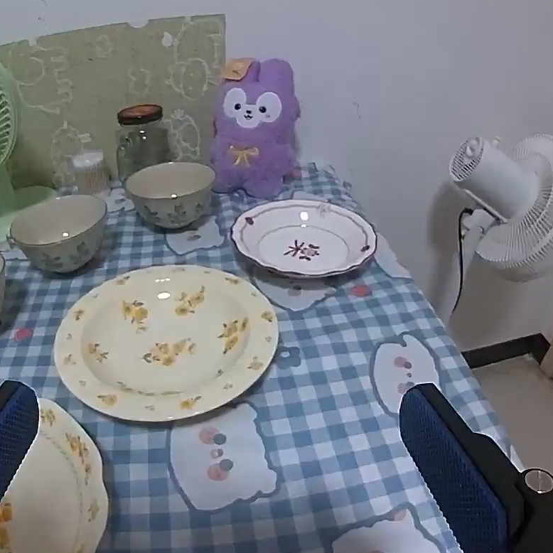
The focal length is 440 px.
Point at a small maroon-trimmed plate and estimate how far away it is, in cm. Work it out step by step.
Position in the image: (286, 237)
Endpoints: (231, 236), (376, 240)
Size in the image = sqrt((376 - 231)**2 + (240 - 236)**2) = 145 px
Physical size ~ 17.4 cm
Distance = focal length * physical size / size in the image = 440 * 17.4 / 145 = 52.8 cm
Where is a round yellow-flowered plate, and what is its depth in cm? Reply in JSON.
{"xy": [168, 342], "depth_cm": 41.5}
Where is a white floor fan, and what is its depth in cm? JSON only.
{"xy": [531, 195], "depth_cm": 61.5}
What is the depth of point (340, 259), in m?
0.51
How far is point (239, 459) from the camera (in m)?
0.31
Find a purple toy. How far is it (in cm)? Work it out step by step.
Position in the image: (258, 108)
Endpoints: (215, 124), (294, 130)
Size in the image = sqrt((294 - 215)**2 + (130 - 124)**2) = 79 px
Physical size ~ 12.3 cm
Distance = focal length * physical size / size in the image = 440 * 12.3 / 79 = 68.5 cm
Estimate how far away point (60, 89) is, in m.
0.67
